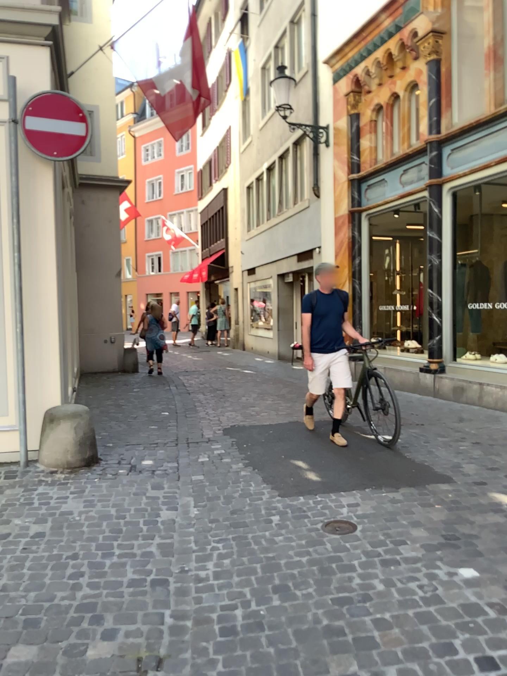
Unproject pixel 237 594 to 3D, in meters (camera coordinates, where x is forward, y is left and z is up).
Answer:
(2.59, 0.08, -1.20)

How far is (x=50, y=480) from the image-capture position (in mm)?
4129

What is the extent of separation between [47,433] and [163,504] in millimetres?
1364

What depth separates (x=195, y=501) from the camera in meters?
3.76

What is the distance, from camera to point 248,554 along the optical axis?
9.78ft

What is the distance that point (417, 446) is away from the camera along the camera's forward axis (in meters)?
4.93

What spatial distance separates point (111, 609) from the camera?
2471 millimetres

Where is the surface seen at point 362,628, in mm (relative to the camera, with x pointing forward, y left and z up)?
(2277, -437, -1191)

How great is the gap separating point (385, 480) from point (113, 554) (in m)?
2.02

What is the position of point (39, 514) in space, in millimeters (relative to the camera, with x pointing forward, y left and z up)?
(3488, 1341, -1116)

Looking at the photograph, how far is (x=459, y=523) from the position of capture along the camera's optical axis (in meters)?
3.27

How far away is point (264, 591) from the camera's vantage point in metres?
2.61

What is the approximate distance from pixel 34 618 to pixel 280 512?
1.59m

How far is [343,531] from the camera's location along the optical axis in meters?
3.21

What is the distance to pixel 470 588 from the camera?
2529 mm
